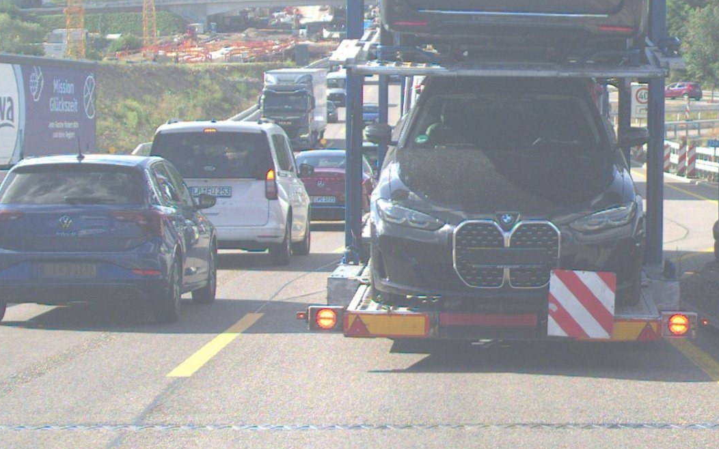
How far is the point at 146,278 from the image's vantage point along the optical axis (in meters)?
19.3

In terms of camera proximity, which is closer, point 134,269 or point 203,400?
point 203,400

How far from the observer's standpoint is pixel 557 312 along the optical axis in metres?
16.5

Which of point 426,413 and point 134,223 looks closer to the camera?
point 426,413

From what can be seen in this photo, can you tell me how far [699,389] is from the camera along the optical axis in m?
14.3

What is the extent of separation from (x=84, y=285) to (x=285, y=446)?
25.6 ft

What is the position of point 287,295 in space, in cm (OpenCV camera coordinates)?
(-73, 71, 2372)

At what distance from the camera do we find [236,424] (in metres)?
12.6

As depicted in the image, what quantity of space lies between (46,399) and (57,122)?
5468 cm

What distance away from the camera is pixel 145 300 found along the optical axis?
63.6 feet

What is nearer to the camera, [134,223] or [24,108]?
[134,223]

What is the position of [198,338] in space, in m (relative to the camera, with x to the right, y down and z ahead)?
(-1.24, 0.88, 18.19)

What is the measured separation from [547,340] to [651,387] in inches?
39.9

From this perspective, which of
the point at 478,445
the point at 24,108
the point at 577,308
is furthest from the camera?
the point at 24,108

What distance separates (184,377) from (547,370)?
2.34 metres

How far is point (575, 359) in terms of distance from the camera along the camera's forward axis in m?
16.2

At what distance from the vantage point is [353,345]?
58.0ft

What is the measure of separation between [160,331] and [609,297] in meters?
5.49

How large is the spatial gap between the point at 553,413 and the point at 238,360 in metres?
3.74

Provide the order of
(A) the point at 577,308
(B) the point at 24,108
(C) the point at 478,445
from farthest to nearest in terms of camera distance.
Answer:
(B) the point at 24,108 > (A) the point at 577,308 > (C) the point at 478,445

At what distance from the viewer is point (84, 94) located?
229 feet

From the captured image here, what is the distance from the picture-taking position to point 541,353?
16880mm

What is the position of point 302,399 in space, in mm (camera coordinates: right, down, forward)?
(-332, 1022, 13780)
